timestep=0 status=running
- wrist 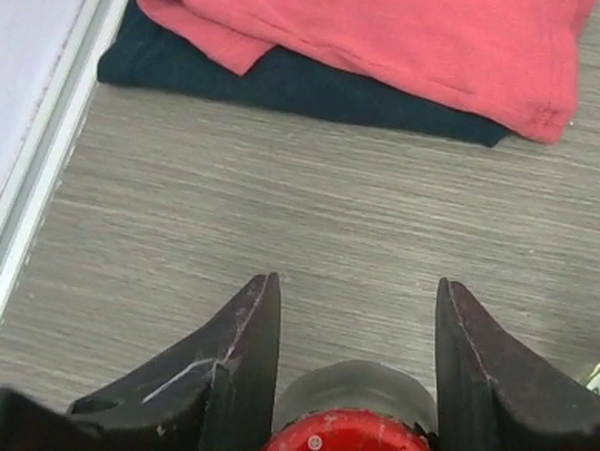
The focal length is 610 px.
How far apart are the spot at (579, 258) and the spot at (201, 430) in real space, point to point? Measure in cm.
About 30.0 cm.

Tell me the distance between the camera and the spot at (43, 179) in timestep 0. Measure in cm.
About 36.5 cm.

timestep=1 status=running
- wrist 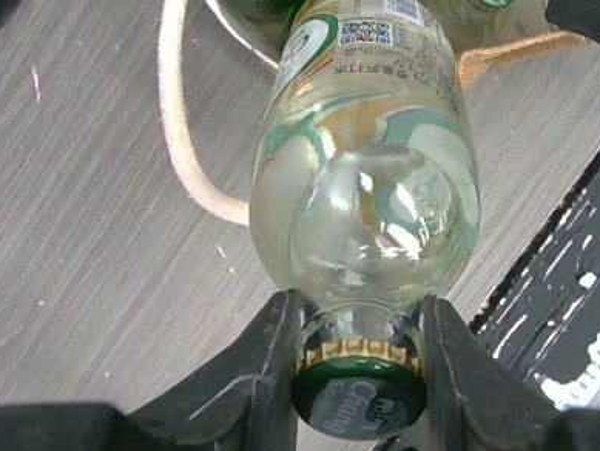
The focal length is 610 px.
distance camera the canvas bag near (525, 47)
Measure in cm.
30.8 cm or so.

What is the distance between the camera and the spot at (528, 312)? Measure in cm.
49.6 cm from the camera.

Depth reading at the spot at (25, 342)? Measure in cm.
47.9 cm from the camera.

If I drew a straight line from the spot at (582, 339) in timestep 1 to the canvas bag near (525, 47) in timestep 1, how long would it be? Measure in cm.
Roughly 30.0 cm in a straight line.

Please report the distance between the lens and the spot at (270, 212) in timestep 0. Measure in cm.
Around 34.3 cm.

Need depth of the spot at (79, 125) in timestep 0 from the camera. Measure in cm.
37.2 cm.

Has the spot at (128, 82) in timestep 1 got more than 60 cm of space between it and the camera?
no

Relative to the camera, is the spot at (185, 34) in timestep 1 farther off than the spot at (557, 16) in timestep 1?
yes

